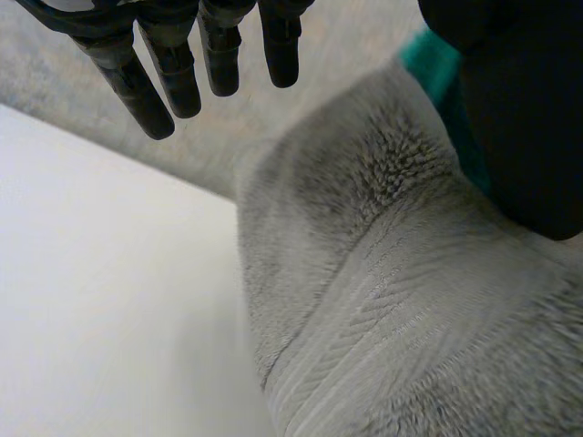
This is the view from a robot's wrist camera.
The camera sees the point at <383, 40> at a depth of 47.1 cm.
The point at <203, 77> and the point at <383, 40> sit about 24.1 cm from each other.
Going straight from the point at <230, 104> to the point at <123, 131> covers 14.5 cm.
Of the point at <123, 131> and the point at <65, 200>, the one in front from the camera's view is the point at <65, 200>.
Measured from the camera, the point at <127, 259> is 35.2 cm away.
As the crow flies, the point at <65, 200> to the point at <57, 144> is 10.2 cm.
